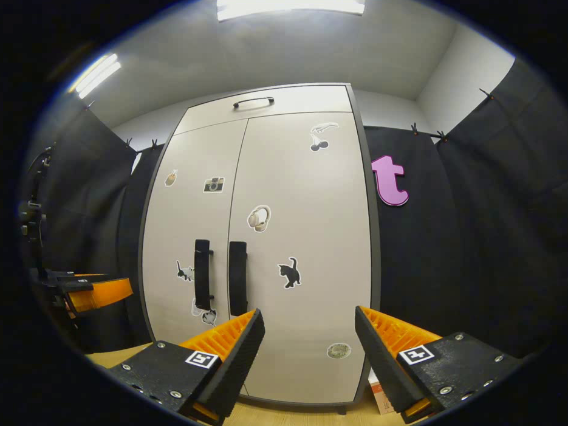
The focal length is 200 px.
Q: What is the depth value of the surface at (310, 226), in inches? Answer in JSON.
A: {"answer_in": 13.3}
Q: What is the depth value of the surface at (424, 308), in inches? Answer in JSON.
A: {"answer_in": 23.1}
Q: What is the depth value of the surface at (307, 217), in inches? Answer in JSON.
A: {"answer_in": 13.5}
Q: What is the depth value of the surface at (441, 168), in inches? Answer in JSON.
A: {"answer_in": 29.8}
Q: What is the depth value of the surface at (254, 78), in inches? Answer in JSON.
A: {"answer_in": 68.7}
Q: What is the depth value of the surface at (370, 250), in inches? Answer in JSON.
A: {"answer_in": 12.0}
